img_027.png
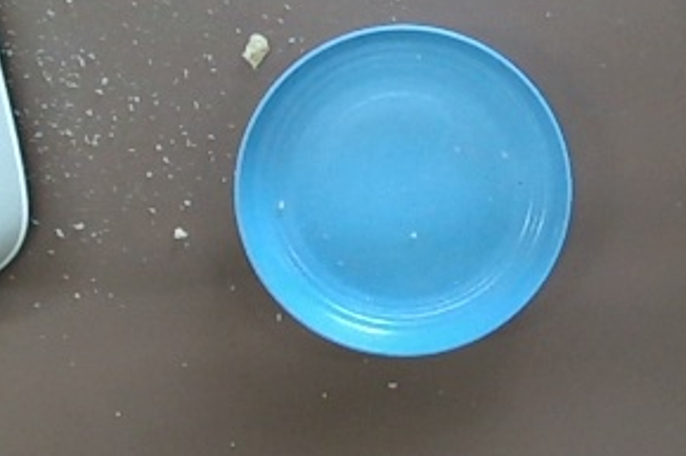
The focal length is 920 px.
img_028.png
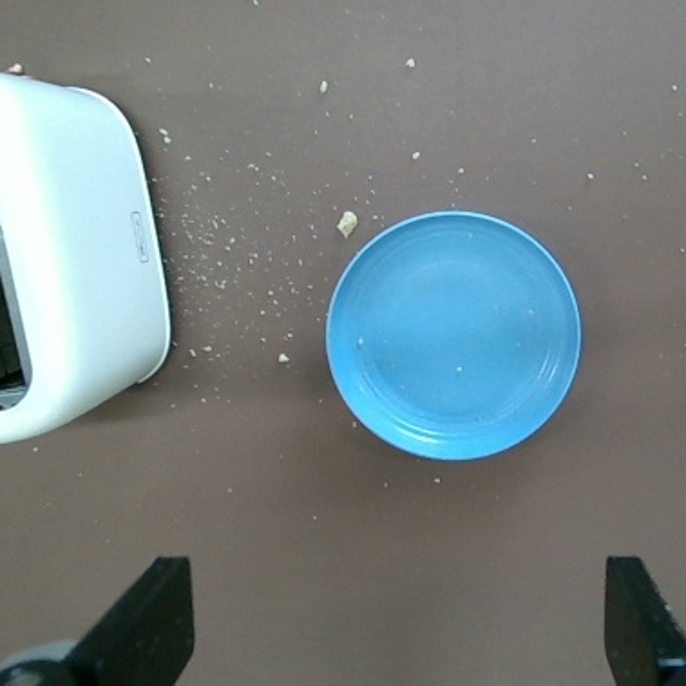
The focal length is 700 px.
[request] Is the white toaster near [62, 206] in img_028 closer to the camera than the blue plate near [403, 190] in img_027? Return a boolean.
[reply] true
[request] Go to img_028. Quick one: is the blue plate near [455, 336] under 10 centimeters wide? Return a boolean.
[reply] false
